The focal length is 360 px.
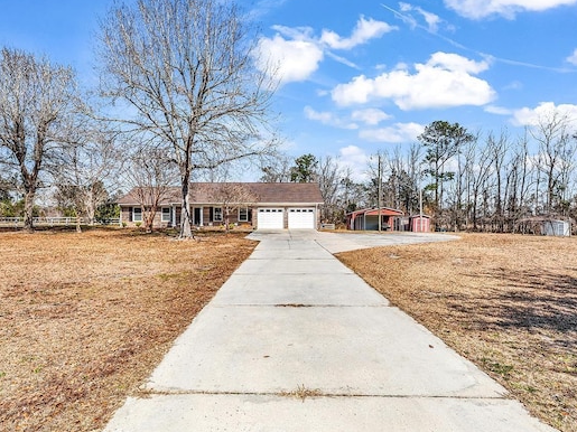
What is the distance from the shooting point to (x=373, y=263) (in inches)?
383

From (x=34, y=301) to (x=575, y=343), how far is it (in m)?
6.90

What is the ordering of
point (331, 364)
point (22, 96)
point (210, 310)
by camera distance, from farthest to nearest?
point (22, 96) > point (210, 310) > point (331, 364)

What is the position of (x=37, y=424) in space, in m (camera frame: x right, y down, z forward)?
(-1.52, 1.27, 2.16)

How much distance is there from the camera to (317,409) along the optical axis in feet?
7.66

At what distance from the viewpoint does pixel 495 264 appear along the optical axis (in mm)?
9216

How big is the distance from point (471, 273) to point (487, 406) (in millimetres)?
6200

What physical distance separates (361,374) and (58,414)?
6.97 ft

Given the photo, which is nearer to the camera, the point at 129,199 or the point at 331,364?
the point at 331,364

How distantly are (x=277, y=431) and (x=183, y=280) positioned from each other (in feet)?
18.3

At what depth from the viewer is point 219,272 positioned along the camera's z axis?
321 inches

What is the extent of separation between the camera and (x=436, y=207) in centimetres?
3929

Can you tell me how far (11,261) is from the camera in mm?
9816

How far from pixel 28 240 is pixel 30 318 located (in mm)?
15812

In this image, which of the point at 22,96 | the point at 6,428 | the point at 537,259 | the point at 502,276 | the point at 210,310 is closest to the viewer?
the point at 6,428

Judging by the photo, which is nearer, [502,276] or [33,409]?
[33,409]

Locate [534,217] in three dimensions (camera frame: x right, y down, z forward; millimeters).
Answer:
(19989, 162, 29779)

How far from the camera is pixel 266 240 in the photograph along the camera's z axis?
18028mm

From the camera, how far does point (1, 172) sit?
2191cm

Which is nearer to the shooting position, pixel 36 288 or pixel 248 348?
pixel 248 348

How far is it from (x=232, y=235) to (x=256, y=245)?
7.41m

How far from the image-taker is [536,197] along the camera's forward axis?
35.2 m

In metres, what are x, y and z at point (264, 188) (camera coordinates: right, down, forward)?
(-2.15, -2.47, 33.19)
